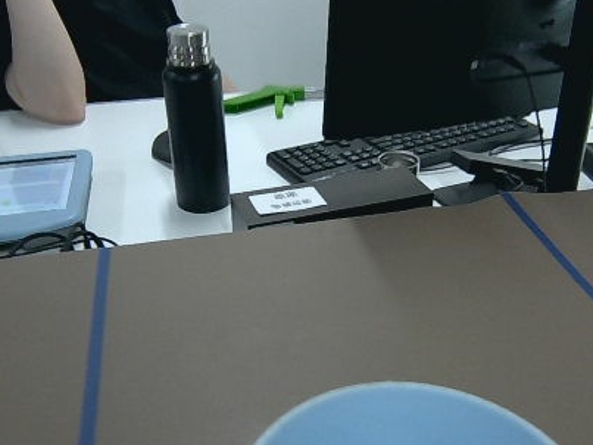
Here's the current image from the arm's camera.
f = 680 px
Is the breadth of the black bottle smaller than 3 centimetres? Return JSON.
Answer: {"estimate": false}
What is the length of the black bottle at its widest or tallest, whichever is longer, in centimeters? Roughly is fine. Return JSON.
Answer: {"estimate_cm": 23}
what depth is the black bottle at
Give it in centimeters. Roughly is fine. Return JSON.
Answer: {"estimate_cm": 79}
